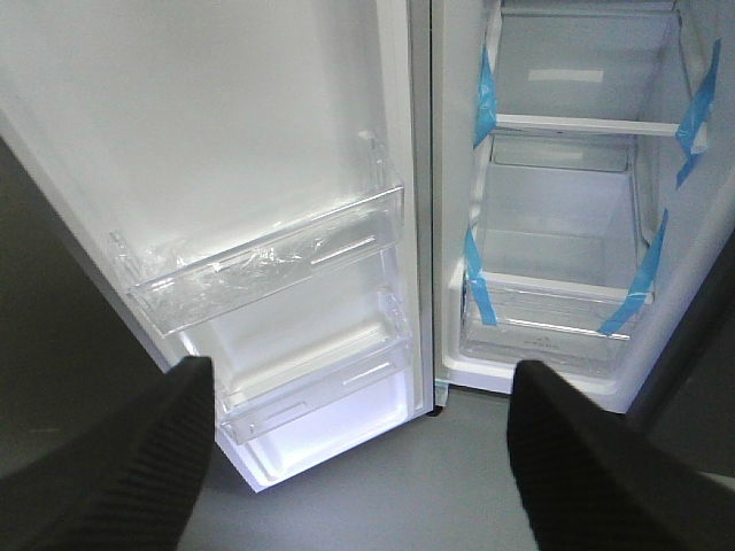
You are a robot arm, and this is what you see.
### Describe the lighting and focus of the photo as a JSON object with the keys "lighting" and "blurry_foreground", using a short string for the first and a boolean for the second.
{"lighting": "bright inside the fridge, dim around it", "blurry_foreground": true}

### how much deeper in the frame is the spot at pixel (387,535) than the spot at pixel (698,286)
[m] Leave out the unit.
0.286

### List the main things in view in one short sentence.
An open, empty white refrigerator with clear door bins, shelves, drawers and strips of blue tape, a grey floor, and two dark gripper fingers.

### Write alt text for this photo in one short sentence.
A robot gripper's view of an empty white fridge standing open, with blue tape still on its shelves and drawer.

### Please tell me the depth of the door near (230,138) as seen from the camera. [m] Leave out the unit.
0.519

